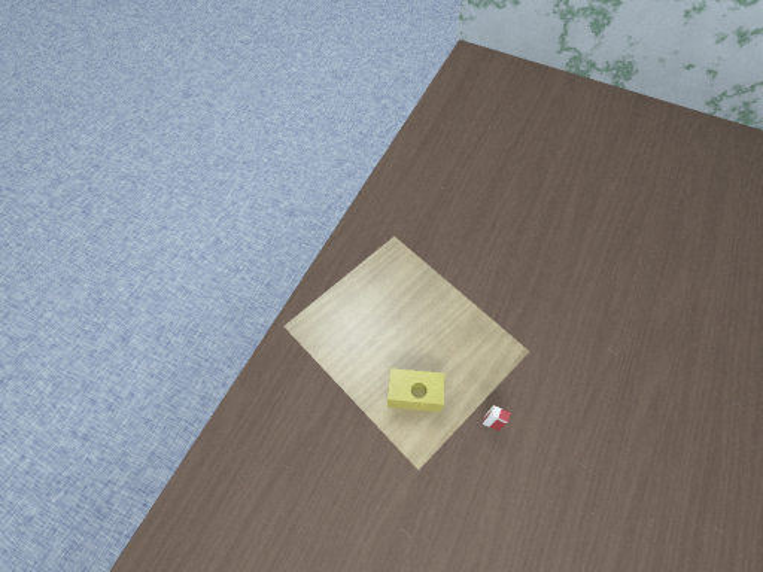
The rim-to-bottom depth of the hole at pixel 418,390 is 22 mm.
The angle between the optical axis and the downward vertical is 28°.
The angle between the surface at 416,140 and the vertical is 90°.
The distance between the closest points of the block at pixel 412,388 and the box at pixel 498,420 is 70 mm.
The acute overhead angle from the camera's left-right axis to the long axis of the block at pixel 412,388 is 5°.
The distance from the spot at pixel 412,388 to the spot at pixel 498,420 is 143 mm.
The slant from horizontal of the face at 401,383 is 0°.
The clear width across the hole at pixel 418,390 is 26 mm.
